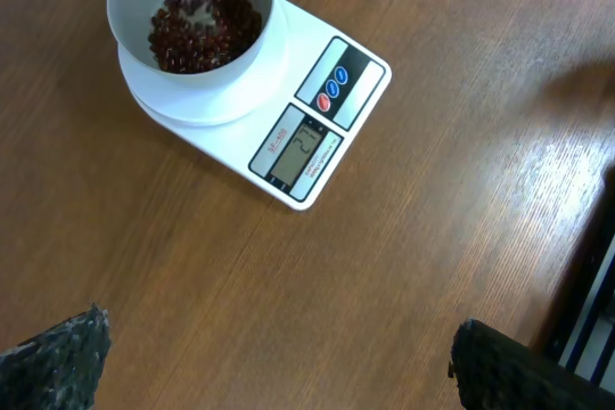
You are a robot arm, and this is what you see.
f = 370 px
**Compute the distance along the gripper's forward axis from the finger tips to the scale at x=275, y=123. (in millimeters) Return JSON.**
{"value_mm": 240}

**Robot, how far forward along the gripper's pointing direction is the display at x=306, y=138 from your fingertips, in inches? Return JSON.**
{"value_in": 9.3}

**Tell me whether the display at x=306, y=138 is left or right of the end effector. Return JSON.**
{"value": "right"}

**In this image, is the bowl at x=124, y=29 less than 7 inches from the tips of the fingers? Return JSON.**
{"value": false}

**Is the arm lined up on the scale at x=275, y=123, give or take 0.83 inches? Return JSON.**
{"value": true}

